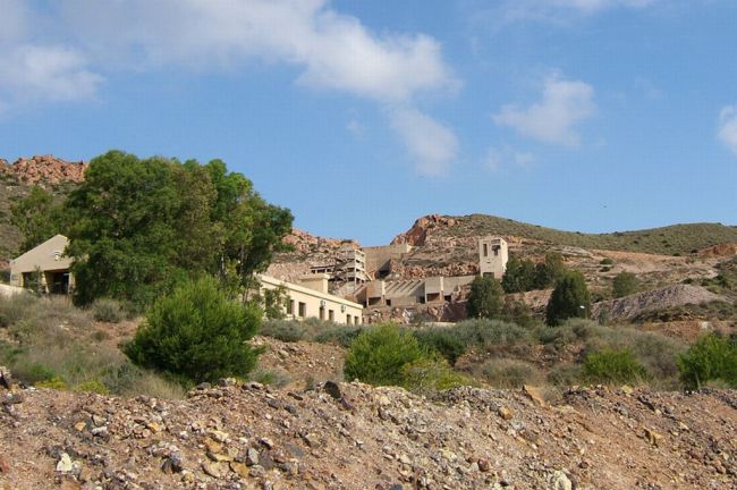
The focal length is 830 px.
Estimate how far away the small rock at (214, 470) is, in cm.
797.7
